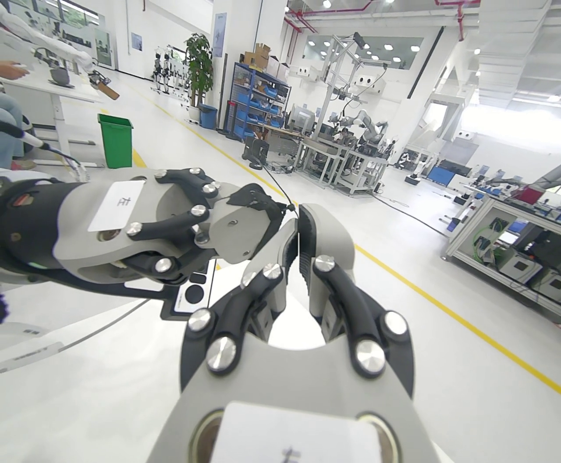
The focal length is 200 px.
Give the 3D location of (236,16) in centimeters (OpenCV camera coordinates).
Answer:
(-116.4, -383.3, 373.6)

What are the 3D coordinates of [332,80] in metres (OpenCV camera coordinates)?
(0.683, -2.658, 3.791)

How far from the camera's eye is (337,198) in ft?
11.514

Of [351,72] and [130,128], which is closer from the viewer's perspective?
[130,128]

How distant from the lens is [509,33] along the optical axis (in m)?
3.744

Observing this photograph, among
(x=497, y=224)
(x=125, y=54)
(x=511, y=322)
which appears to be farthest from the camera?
(x=125, y=54)

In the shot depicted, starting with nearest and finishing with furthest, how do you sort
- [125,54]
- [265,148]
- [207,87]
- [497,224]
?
[497,224] < [265,148] < [207,87] < [125,54]

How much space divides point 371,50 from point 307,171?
4.571m

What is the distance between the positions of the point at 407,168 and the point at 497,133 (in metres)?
2.185

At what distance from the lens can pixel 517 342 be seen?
1.595 m

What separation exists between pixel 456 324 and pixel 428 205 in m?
4.074

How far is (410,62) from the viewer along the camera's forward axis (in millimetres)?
5357

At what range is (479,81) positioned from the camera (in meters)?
5.088

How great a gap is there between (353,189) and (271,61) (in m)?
3.264

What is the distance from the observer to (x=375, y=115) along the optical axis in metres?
5.945

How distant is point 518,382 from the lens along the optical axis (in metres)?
1.273

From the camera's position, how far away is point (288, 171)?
3.909m

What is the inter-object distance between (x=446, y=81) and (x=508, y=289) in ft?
18.352

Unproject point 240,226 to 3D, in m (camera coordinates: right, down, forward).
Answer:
(-0.035, 0.006, 0.120)

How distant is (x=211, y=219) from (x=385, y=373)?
101 millimetres

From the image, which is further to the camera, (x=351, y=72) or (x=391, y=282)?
(x=351, y=72)

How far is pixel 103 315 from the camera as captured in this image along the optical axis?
0.337 meters

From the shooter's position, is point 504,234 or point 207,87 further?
point 207,87
